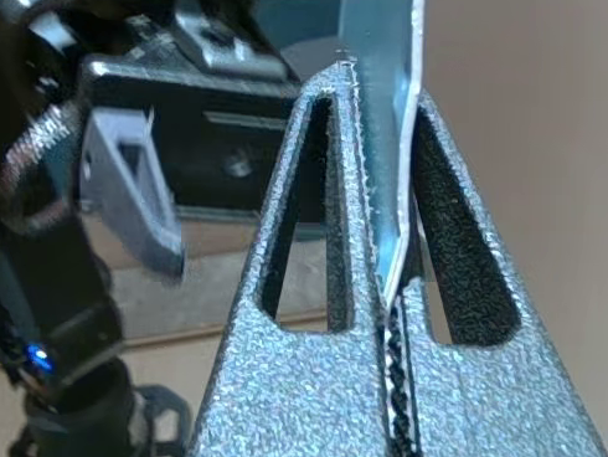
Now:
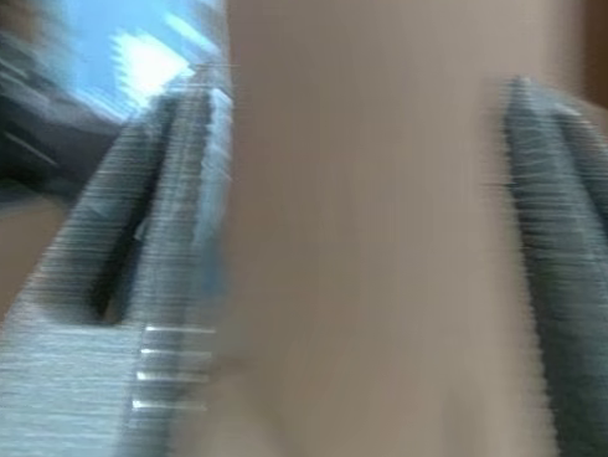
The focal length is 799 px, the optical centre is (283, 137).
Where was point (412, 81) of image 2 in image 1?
out of view
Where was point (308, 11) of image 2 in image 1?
out of view
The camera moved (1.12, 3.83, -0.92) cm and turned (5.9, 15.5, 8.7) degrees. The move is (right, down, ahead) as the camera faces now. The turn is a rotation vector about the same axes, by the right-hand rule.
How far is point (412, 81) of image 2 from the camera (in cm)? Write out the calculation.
In image 1: out of view, so can't triangulate
Estimated depth ≈ 55.8 cm
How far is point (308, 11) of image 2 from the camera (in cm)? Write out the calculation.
In image 1: out of view, so can't triangulate
Estimated depth ≈ 67.8 cm
